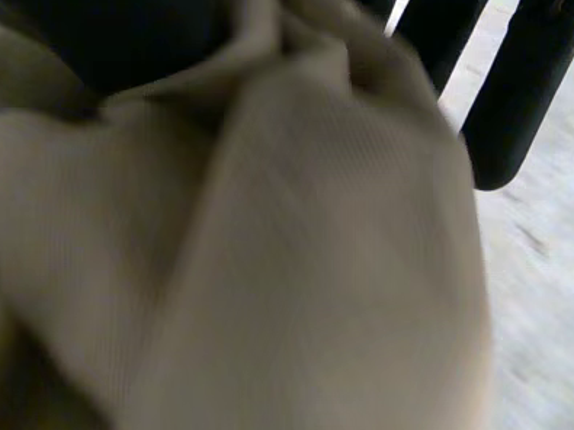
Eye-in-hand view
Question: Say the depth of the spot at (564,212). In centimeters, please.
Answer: 62.6 cm

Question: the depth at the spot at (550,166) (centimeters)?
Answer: 64.6 cm

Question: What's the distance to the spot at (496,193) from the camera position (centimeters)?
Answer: 62.3 cm

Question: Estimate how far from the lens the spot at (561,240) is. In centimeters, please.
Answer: 61.1 cm

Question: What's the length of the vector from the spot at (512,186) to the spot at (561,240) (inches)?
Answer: 3.0 in

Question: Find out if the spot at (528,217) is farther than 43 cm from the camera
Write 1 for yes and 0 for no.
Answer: 1

